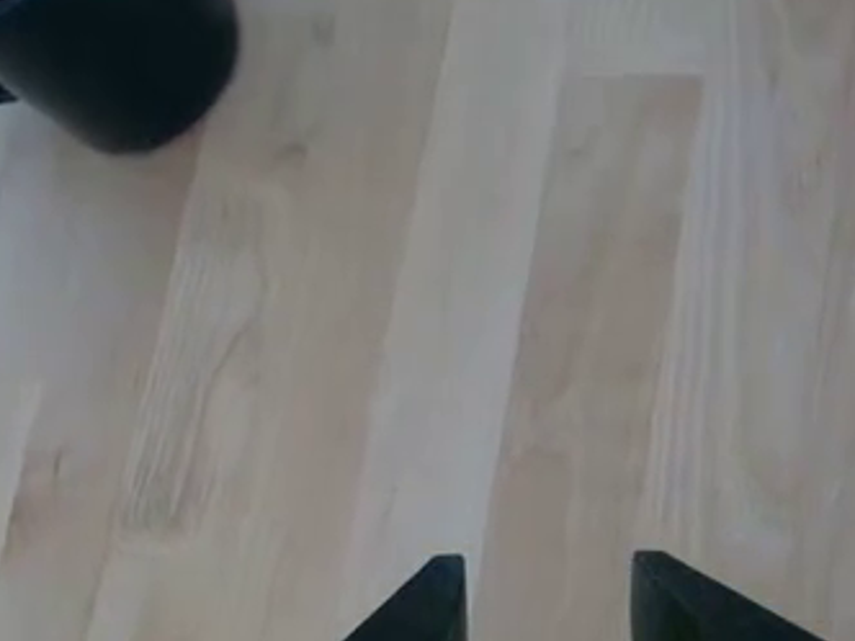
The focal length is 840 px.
* **L/R of the black cup at (75, 37) w.r.t. gripper:** left
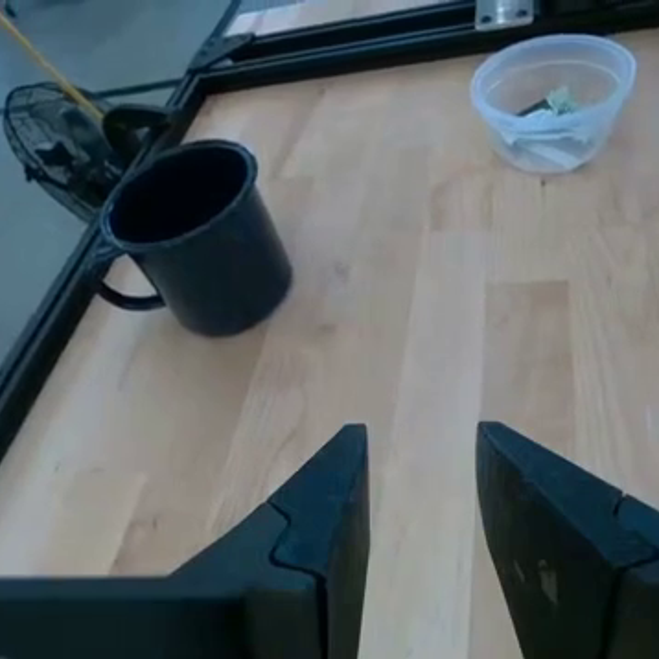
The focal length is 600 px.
* **L/R of the dark mug at (196, 236) w.r.t. gripper:** left
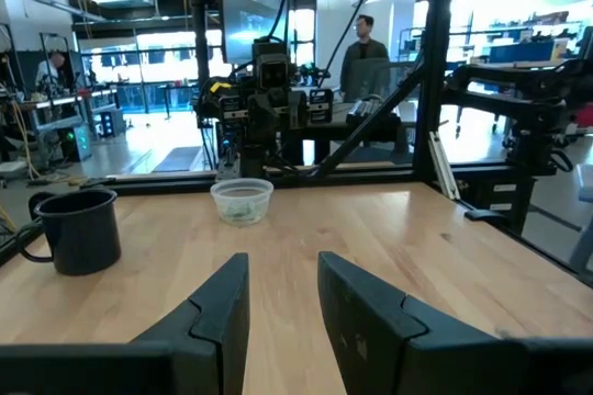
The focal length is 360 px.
* **L/R of the mug at (78, 229) w.r.t. gripper:** left
